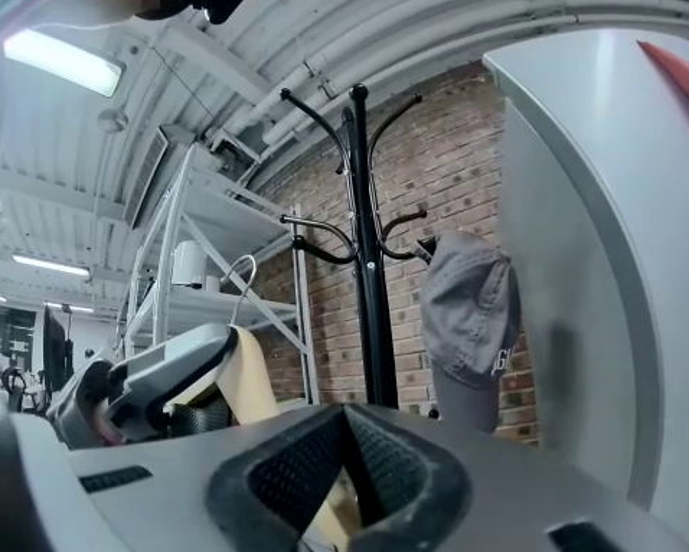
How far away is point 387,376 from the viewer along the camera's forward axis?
0.324 m

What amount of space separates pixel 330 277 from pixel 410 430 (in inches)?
38.81

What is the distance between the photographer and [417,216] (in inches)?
19.75

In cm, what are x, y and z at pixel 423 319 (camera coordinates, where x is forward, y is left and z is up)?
(25.5, -9.6, -5.2)

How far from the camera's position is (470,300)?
0.235 metres

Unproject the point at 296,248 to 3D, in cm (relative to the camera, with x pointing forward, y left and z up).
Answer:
(30.9, 6.9, 4.0)

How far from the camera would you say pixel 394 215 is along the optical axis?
93.8 centimetres

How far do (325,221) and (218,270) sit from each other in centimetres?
89.3

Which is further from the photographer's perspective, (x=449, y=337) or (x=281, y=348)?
(x=281, y=348)

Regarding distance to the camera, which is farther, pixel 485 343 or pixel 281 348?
pixel 281 348

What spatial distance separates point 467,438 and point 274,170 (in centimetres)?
184.9

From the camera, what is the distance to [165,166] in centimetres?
133.3

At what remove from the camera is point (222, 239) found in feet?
3.694

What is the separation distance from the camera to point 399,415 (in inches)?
3.38

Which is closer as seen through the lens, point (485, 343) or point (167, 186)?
point (485, 343)

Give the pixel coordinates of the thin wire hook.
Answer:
(254, 271)

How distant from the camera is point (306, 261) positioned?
116.7cm

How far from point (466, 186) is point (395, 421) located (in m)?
0.941
